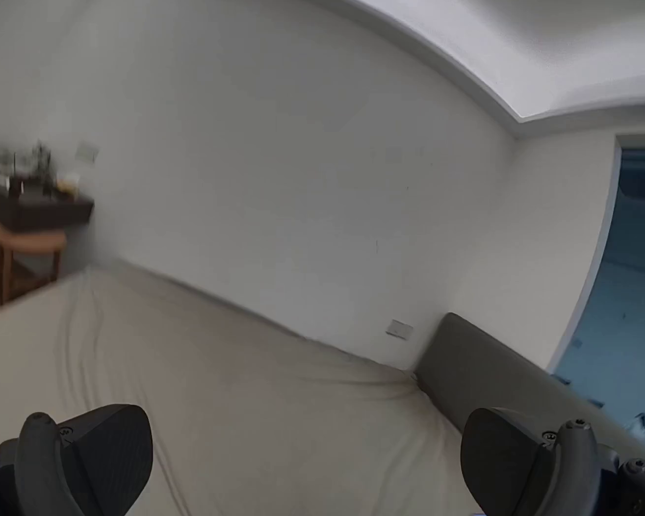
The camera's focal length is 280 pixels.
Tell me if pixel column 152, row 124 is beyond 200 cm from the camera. no
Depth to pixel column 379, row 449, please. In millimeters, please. 829 mm
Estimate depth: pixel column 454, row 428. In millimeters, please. 1154 mm
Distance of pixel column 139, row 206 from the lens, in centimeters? 129.7 cm
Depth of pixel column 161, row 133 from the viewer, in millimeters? 1249 mm
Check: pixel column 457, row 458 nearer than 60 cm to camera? no
